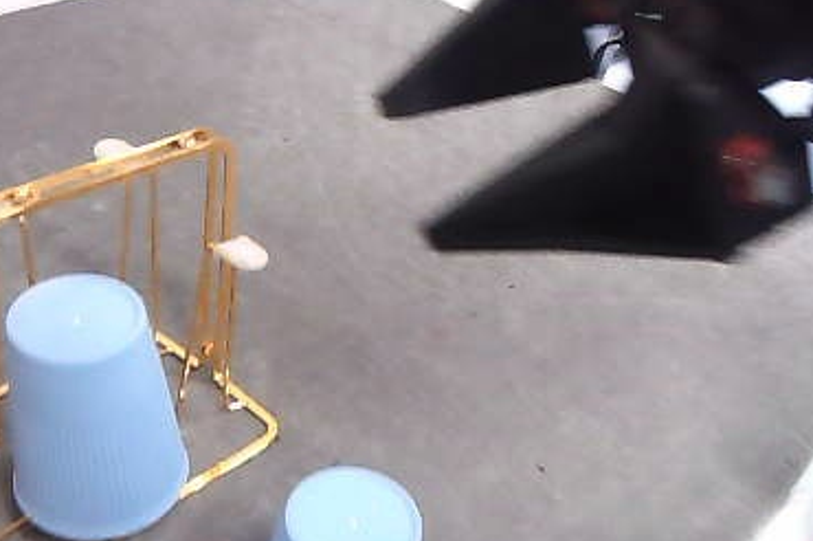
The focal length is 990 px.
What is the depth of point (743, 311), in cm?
81.3
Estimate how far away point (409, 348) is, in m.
0.696
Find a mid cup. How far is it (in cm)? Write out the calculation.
Pixel: (91, 407)
Edge pixels: (9, 411), (174, 404)
Apparent size = sqrt((174 - 9)^2 + (411 - 404)^2) = 165 px
Real size ≈ 7.1 cm
Distance from the camera = focal length * real size / apparent size = 990 * 7.1 / 165 = 42.6 cm
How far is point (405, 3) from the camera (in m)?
1.131
